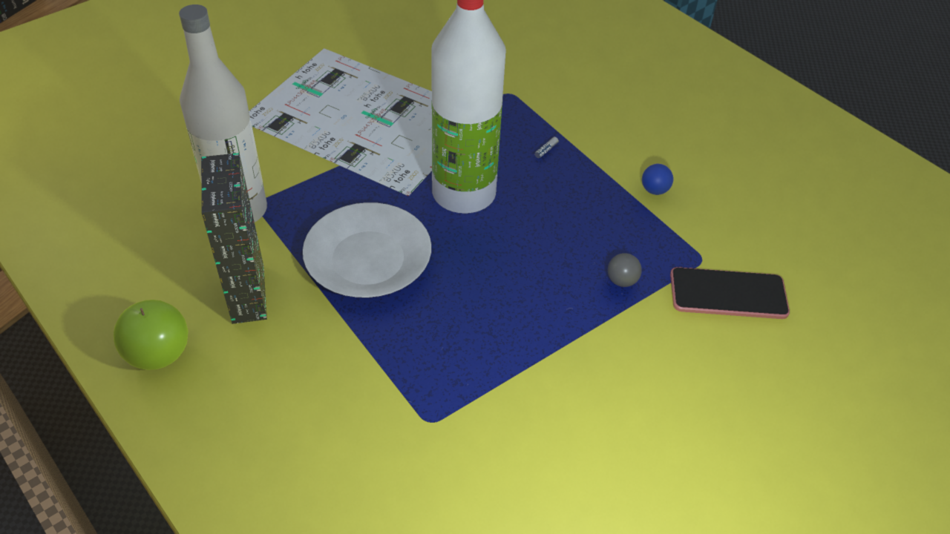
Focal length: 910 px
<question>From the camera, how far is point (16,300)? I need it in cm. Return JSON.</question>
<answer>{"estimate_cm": 216.4}</answer>
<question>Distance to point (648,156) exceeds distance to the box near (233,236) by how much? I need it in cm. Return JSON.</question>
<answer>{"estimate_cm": 33.2}</answer>
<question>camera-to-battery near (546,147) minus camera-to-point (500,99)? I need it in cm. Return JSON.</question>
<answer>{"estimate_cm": 18.8}</answer>
